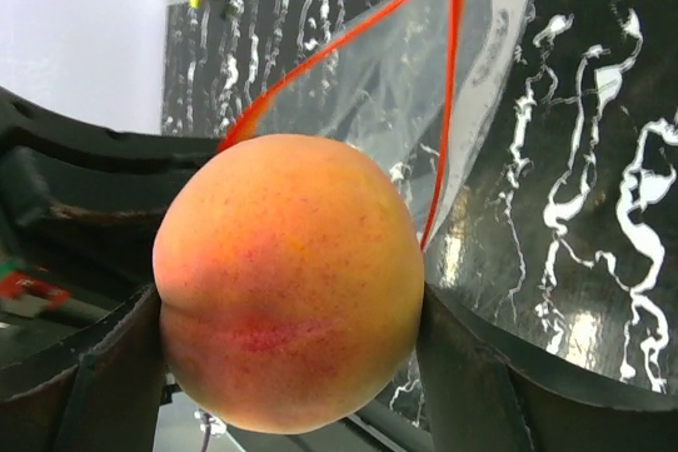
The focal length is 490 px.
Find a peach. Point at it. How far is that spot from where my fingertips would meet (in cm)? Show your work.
Where the fingertips would meet: pixel (294, 293), depth ~ 14.9 cm
Peach: pixel (288, 258), depth ~ 10.7 cm
Ahead = object depth - fingertip depth = 10.7 - 14.9 = -4.2 cm
Right of the fingertips ~ -0.1 cm
Down from the fingertips ~ -1.3 cm
Distance = sqrt(ahead**2 + right**2 + down**2) = sqrt((-4.2)**2 + (-0.1)**2 + (-1.3)**2) = 4.4 cm
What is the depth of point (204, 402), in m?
0.120
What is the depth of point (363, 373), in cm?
11.5
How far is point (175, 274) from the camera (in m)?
0.114
